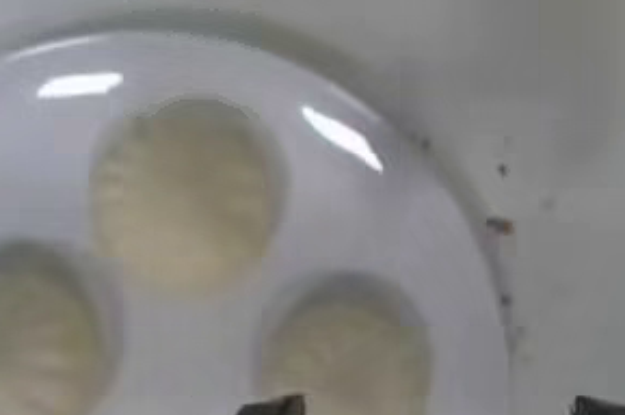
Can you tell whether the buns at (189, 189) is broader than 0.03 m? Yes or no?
Yes

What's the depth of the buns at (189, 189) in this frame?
0.310 m

